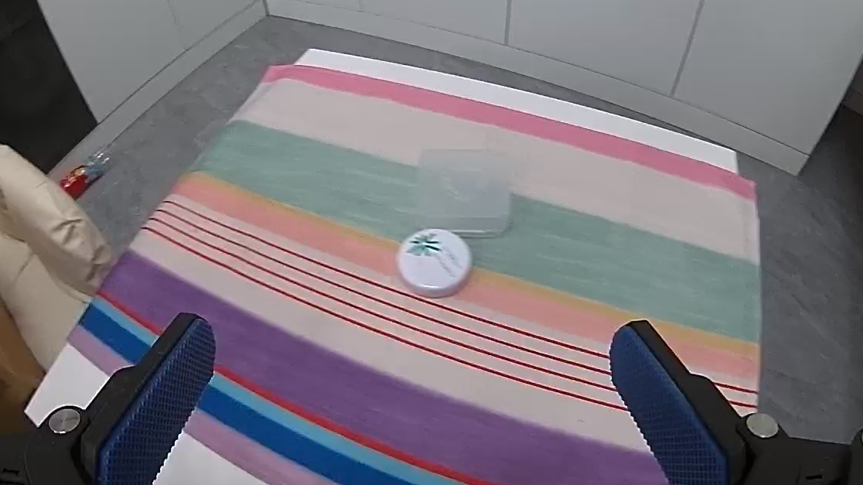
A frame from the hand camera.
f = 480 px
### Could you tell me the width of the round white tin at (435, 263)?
6.0 centimetres, roughly.

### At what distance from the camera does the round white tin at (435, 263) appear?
Maybe 36.4 centimetres.

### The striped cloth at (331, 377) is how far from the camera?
32.2 centimetres.

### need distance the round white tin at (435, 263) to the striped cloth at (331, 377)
11.8 centimetres or so.

